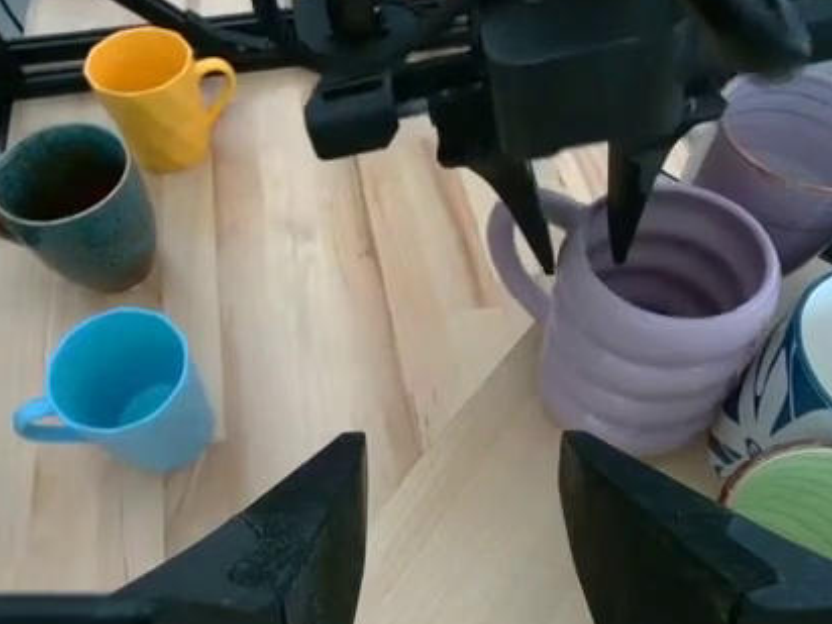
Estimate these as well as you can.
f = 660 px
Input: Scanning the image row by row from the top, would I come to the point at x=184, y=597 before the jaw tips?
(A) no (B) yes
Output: A
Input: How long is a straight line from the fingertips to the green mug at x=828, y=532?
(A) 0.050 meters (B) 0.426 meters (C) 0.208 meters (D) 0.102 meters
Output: C
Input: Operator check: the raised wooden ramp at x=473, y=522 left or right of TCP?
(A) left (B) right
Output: B
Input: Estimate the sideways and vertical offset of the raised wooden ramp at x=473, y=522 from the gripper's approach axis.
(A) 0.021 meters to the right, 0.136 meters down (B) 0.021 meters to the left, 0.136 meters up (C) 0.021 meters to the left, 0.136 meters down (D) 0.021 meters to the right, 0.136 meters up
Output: A
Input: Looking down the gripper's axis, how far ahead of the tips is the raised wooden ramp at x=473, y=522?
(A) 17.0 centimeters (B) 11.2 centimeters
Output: A
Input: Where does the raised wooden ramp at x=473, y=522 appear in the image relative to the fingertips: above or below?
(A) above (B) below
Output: B
